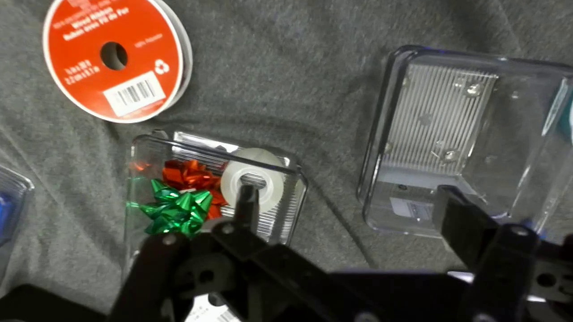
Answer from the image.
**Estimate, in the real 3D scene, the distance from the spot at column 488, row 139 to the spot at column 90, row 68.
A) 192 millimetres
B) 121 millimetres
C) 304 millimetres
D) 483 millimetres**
C)

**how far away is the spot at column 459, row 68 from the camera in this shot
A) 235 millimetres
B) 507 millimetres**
A)

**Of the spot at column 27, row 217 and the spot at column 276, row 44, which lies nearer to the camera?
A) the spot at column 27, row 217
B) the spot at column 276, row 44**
B)

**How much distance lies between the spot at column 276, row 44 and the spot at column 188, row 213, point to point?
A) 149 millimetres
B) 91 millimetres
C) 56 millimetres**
A)

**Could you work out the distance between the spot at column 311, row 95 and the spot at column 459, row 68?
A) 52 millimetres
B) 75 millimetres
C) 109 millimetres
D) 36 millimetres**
C)

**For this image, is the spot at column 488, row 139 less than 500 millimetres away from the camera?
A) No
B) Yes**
B)

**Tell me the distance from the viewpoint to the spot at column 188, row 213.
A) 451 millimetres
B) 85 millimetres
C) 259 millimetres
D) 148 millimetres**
C)

